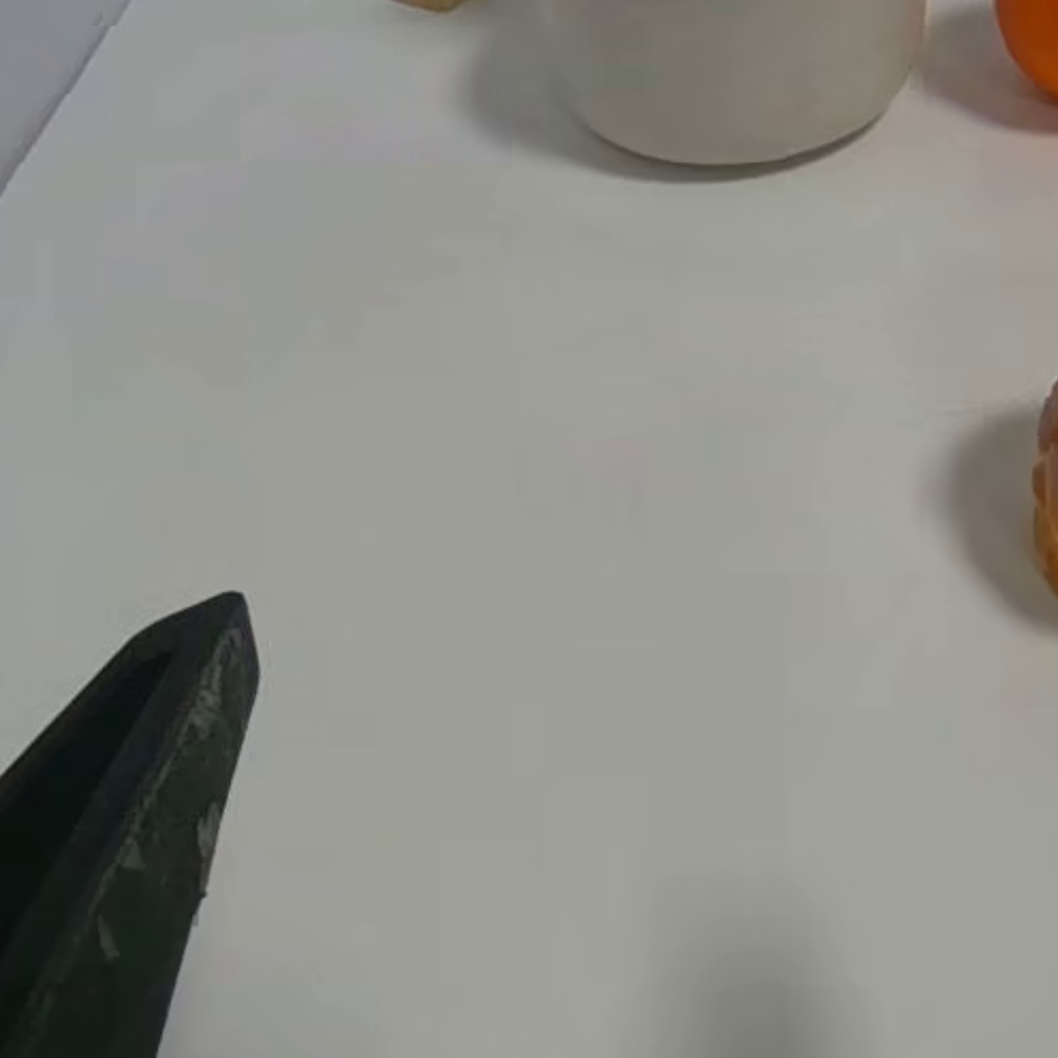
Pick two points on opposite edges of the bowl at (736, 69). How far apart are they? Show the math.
Physical span ≈ 10.4 cm
Edges: (535, 27), (924, 27)
Span in the image = 924 - 535 = 389 px
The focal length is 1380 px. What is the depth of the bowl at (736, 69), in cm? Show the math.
Depth = focal length * physical span / span in the image = 1380 * 10.4 / 389 = 36.9 cm
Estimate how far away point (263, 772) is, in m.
0.27
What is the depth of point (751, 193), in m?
0.37
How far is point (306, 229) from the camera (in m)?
0.39
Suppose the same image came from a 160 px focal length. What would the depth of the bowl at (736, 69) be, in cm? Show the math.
Depth = focal length * physical span / span in the image = 160 * 10.4 / 389 = 4.3 cm
